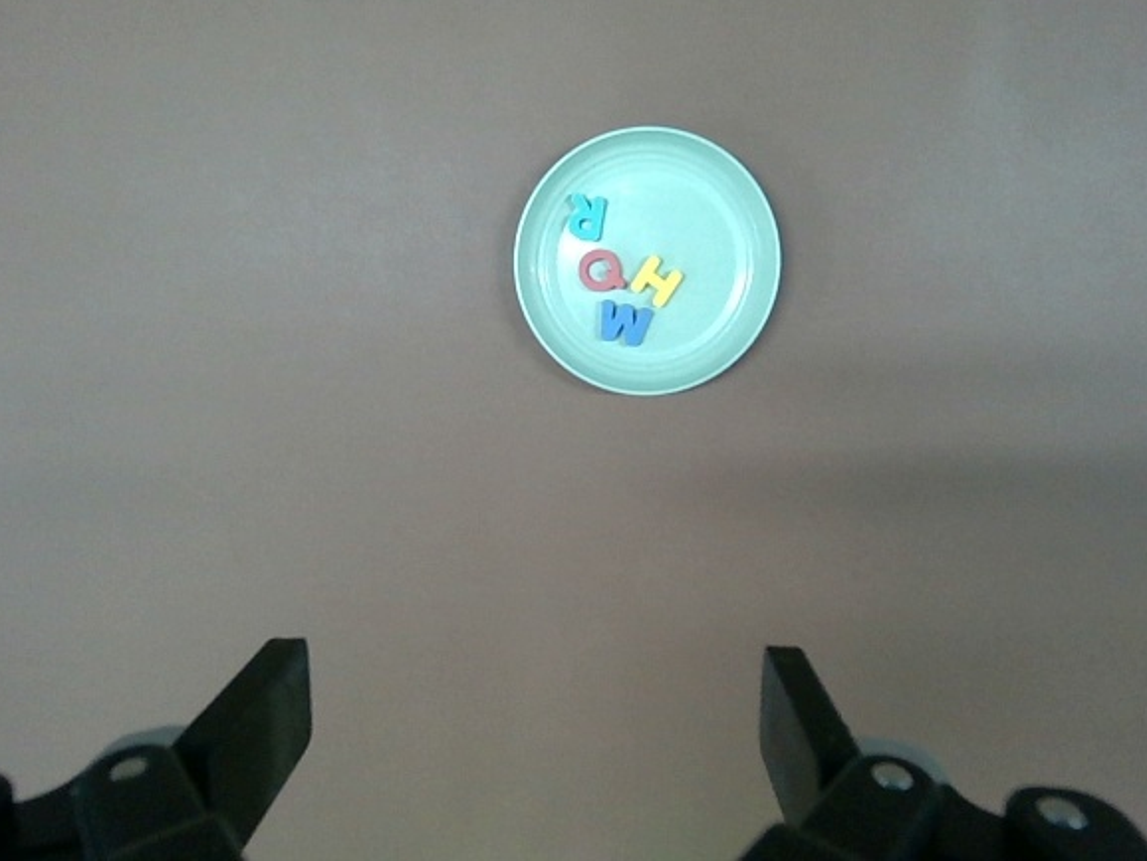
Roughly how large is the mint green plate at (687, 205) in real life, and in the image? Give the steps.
Real size ≈ 19.9 cm
Edges: (646, 127), (646, 393)
Apparent size = 393 - 127 = 266 px
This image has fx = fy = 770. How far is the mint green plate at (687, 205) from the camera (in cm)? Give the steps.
Depth = focal length · real size / apparent size = 770 · 19.9 / 266 = 57.6 cm
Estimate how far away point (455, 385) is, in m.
0.624
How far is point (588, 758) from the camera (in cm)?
66.4
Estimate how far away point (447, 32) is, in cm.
58.6
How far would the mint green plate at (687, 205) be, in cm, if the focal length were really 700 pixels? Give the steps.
Depth = focal length · real size / apparent size = 700 · 19.9 / 266 = 52.4 cm
